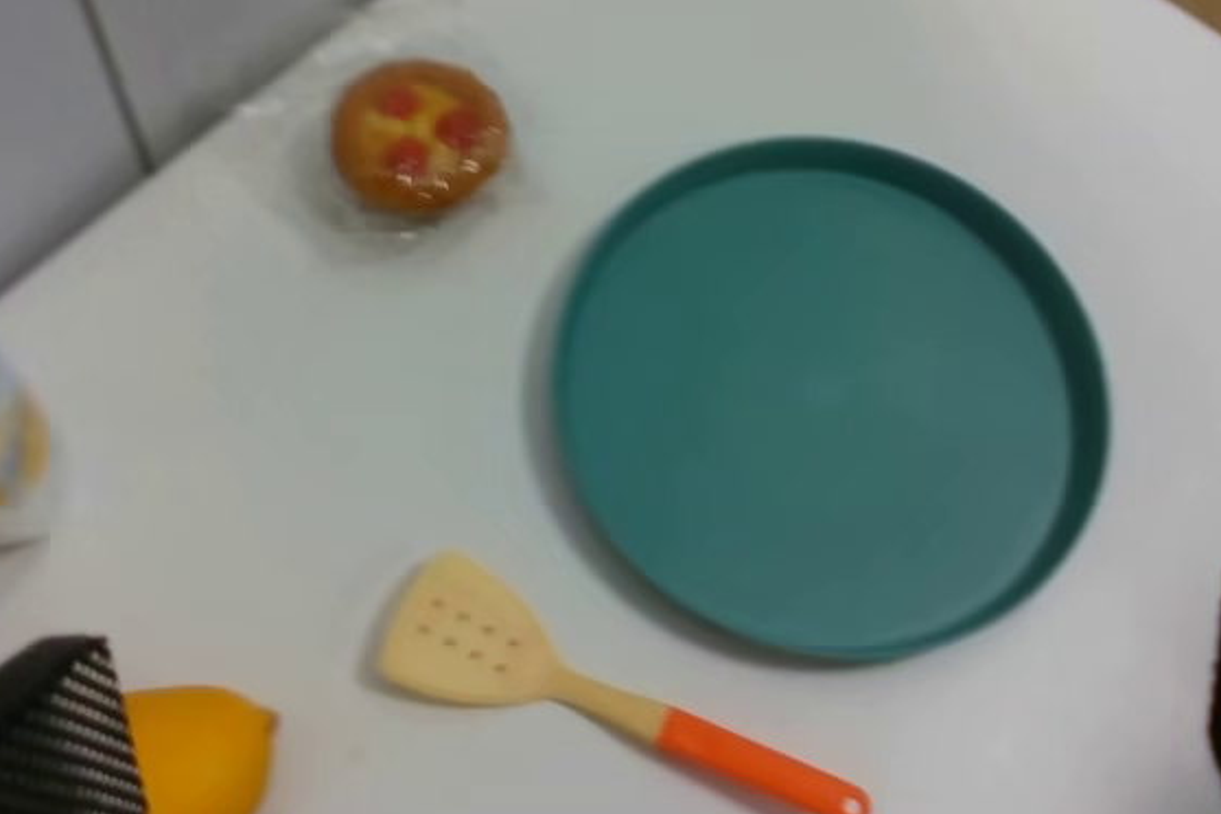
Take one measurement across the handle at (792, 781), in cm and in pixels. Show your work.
Actual size ≈ 7.3 cm
Opposite edges: (663, 727), (869, 813)
Size in the image = √((869 − 663)² + (813 − 727)²) = 223 px
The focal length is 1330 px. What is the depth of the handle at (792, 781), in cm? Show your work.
Depth = focal length × actual size / size in the image = 1330 × 7.3 / 223 = 43.5 cm
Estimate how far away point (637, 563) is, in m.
0.481
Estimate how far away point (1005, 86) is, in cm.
61.2
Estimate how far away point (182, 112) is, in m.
0.553
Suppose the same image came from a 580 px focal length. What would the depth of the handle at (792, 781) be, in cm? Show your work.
Depth = focal length × actual size / size in the image = 580 × 7.3 / 223 = 19.0 cm
